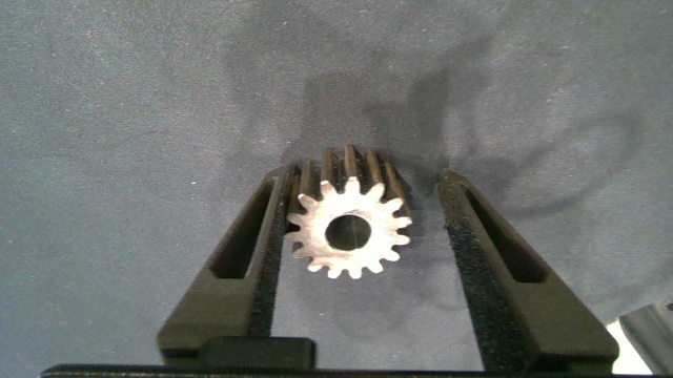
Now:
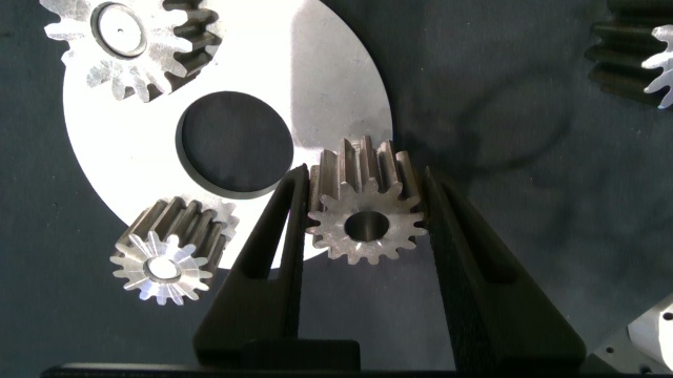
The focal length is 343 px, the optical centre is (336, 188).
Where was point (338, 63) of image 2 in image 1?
out of view
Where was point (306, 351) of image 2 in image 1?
on the gripper
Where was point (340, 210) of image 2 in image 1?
moved
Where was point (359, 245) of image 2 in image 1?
moved
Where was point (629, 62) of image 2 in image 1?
out of view
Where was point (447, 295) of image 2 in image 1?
on the gripper
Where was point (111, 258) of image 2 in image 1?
out of view
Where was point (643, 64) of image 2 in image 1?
out of view
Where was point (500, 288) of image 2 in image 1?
on the gripper
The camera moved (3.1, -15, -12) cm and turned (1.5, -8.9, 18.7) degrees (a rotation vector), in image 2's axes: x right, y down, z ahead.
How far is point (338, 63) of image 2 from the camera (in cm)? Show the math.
Same point in image 1: out of view, so can't triangulate
Estimated depth ≈ 13.5 cm
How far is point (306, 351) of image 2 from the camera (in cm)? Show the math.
Same point in image 1: it moves with the camera, so can't triangulate
Estimated depth ≈ 6.0 cm
